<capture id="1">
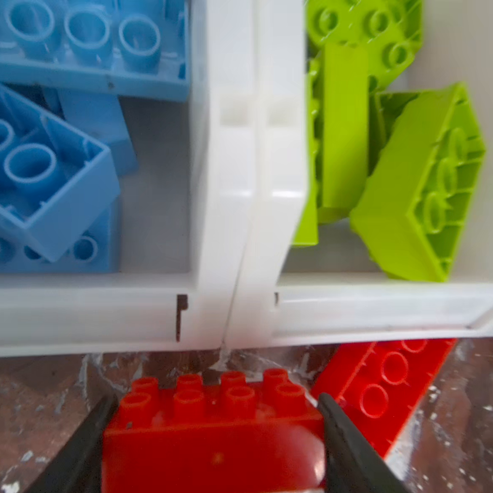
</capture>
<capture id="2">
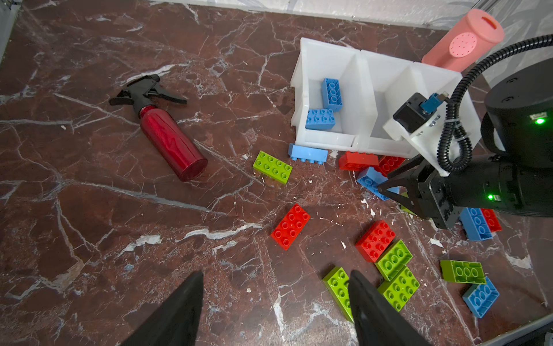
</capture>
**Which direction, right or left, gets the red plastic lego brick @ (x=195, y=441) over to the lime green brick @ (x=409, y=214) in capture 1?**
Right.

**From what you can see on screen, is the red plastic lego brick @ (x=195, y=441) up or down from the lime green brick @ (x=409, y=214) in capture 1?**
Down.

